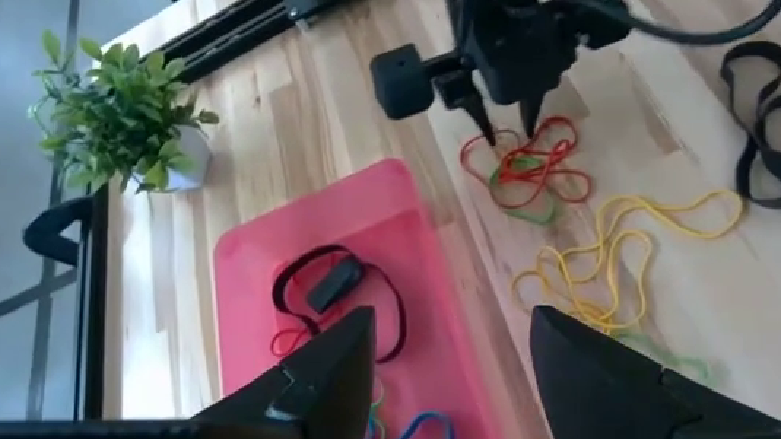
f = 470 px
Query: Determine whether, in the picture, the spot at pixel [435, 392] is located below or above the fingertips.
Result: below
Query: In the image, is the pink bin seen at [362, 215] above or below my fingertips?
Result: above
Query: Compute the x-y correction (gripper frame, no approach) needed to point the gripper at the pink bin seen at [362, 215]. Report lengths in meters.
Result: left 0.063 and down 0.063
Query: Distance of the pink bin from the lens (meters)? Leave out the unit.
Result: 0.435
